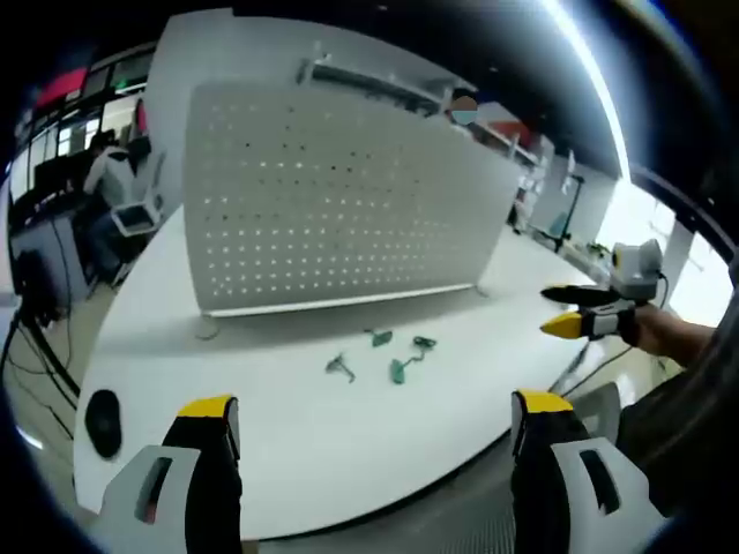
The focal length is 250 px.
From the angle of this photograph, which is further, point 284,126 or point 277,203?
point 277,203

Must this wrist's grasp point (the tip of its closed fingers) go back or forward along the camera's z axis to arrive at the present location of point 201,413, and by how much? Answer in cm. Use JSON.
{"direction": "back", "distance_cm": 4.9}

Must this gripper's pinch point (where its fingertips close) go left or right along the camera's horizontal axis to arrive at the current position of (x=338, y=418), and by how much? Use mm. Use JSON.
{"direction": "left", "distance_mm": 41}

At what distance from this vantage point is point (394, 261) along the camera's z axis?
0.49 m

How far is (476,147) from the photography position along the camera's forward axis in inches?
16.33

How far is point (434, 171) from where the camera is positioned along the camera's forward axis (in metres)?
0.41

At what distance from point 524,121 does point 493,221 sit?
4.47 m

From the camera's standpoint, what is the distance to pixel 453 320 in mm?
521

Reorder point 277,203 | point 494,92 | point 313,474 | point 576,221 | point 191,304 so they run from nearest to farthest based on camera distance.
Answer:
point 313,474
point 277,203
point 191,304
point 494,92
point 576,221

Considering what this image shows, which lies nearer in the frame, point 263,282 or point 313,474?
point 313,474

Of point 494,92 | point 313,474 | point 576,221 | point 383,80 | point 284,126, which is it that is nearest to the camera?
point 313,474

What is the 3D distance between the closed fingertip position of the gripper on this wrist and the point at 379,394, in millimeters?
231

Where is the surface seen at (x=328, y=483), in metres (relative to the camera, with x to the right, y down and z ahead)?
(-0.049, 0.222, 0.200)

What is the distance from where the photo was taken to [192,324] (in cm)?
33.3

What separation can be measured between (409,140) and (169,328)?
0.52m

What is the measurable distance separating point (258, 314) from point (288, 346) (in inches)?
3.68

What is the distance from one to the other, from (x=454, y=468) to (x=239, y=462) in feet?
0.86

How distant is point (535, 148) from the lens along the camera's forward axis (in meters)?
3.44

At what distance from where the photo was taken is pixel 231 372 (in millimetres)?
290

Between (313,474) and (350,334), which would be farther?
(350,334)

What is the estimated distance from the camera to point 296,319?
1.375 ft

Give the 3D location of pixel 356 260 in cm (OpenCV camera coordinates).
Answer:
(-3.0, -3.9, 44.6)

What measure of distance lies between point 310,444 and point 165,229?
80.1 cm

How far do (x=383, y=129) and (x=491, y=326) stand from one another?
18.84 inches

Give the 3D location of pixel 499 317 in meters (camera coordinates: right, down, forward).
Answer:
(0.327, 0.093, 0.569)

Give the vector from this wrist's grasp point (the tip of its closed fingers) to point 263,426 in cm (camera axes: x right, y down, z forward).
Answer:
(-13.1, 12.6, 11.6)

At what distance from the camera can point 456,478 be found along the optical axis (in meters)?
0.23
